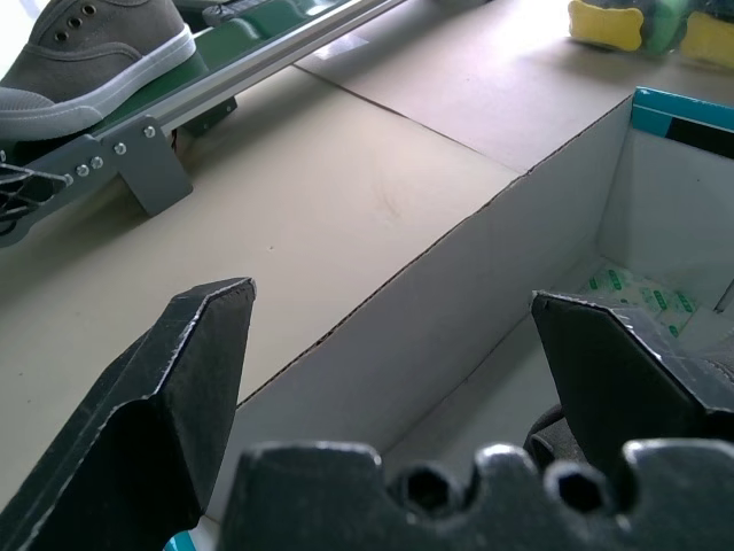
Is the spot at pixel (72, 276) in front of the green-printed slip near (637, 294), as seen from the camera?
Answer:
no
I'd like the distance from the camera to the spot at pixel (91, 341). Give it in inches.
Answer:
10.7 in
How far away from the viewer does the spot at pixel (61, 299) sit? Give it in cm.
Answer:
30.3 cm
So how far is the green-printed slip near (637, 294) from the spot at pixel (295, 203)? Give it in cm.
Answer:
23.1 cm
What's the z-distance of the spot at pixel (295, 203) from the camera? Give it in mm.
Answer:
331 mm
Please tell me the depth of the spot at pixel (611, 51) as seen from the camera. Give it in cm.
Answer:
41.1 cm
